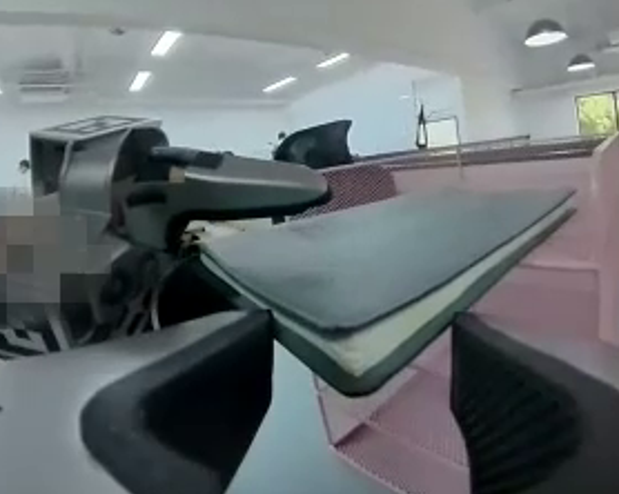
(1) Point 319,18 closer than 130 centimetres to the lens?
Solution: No.
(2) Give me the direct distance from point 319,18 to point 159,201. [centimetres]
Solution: The Euclidean distance from point 319,18 to point 159,201 measures 340.7 centimetres.
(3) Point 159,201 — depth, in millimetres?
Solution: Seen from the camera, point 159,201 lies at a depth of 173 millimetres.
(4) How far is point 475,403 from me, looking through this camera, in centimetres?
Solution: The z-distance from the camera to point 475,403 is 8.3 centimetres.
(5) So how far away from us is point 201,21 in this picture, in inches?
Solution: Seen from the camera, point 201,21 lies at a depth of 87.7 inches.
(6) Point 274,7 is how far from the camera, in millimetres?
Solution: From the viewpoint of this photo, point 274,7 is 2505 millimetres away.
